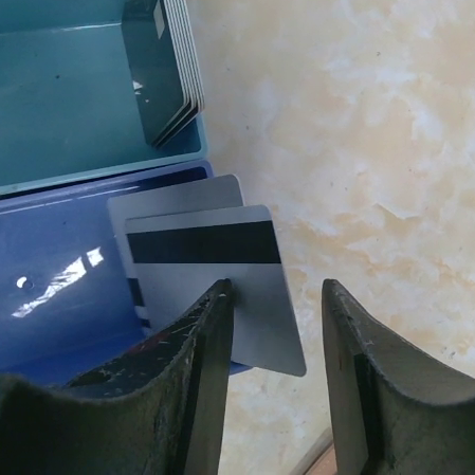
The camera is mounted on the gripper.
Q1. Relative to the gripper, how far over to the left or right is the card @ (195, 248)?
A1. Should be 27 millimetres to the left.

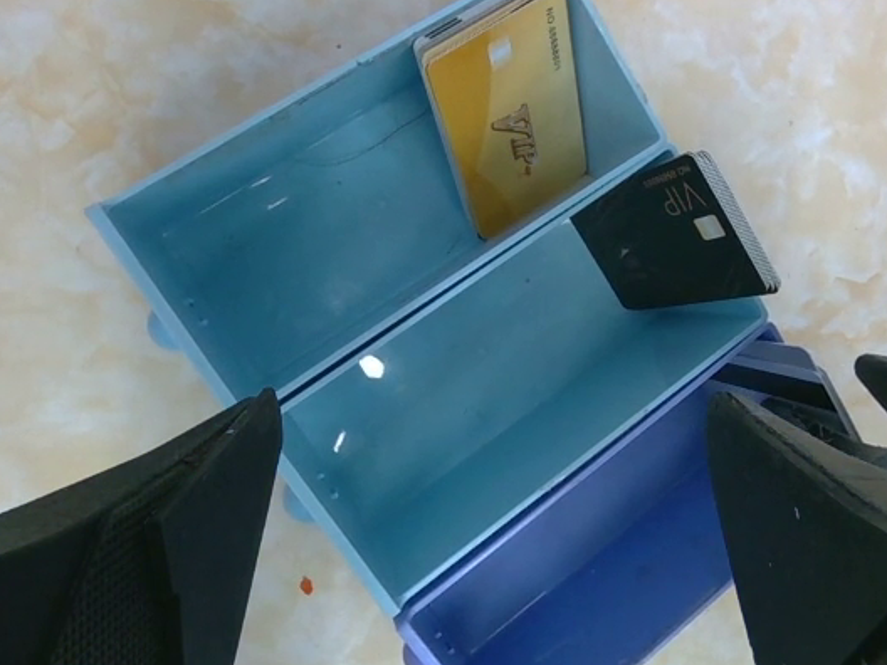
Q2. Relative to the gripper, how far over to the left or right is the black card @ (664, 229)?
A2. Should be 63 millimetres to the right.

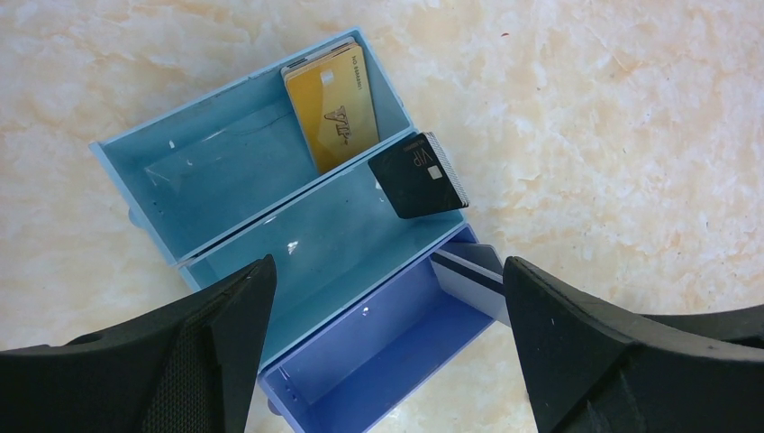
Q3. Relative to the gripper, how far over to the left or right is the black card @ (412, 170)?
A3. Should be 16 millimetres to the right.

